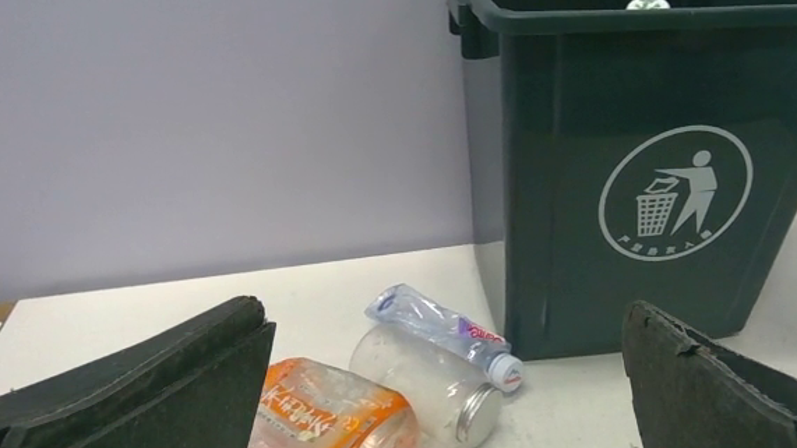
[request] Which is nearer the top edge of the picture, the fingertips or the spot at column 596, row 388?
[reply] The fingertips are nearer the top of the picture than the spot at column 596, row 388.
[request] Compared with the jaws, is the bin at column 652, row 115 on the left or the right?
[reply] Right, no doubt.
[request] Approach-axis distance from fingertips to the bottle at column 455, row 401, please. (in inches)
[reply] 5.0 inches more.
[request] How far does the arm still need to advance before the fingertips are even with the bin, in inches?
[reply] Approx. 10.7 inches.
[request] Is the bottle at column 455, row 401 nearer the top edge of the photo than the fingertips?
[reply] No.
